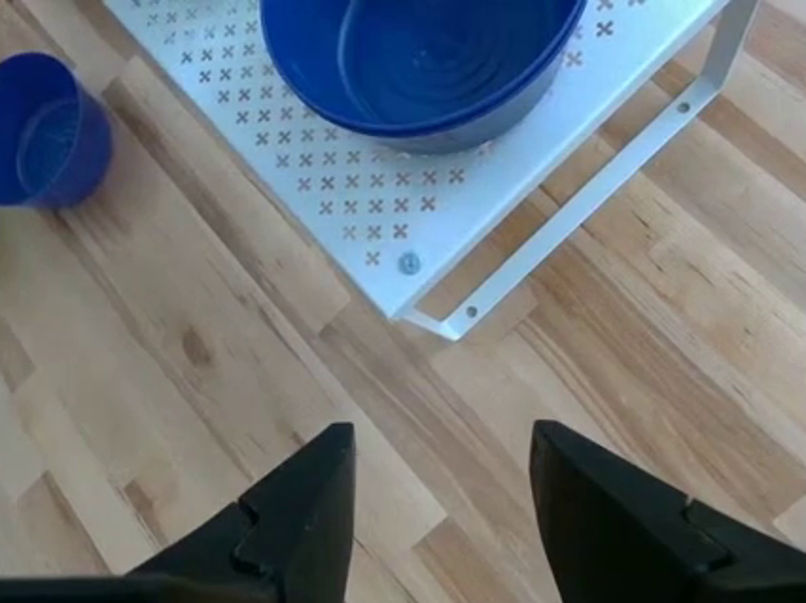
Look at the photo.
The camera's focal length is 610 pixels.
Vertically, in the gripper's view, how far is the blue bowl at (420, 72) from the jaws' center line?
Up 7.1 cm.
If I'm looking through this camera, how far away is the blue bowl at (420, 72)?
About 24.8 cm.
